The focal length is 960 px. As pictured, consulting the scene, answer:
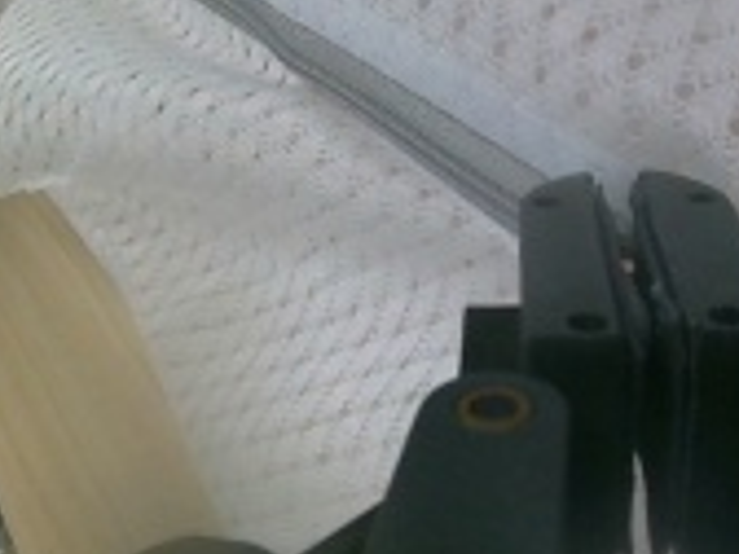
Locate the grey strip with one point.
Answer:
(327, 76)

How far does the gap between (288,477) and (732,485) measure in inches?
4.01

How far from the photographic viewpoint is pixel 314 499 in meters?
0.158

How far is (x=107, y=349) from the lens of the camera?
255mm

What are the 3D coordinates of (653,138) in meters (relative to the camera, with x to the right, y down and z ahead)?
(0.035, -0.017, 0.113)

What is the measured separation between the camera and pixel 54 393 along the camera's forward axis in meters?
0.267

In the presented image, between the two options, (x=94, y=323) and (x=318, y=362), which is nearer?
(x=318, y=362)

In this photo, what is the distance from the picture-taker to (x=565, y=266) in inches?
3.26

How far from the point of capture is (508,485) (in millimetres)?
60

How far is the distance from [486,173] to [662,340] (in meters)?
0.047

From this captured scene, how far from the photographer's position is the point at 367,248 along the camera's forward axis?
15.1cm

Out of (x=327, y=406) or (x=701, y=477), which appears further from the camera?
(x=327, y=406)

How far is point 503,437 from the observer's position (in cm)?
6.4

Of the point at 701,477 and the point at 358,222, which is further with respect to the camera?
the point at 358,222

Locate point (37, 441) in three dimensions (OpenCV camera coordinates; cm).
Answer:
(-8.3, 4.1, 26.7)

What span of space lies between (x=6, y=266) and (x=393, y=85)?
0.682 ft

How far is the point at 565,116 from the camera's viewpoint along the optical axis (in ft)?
0.387
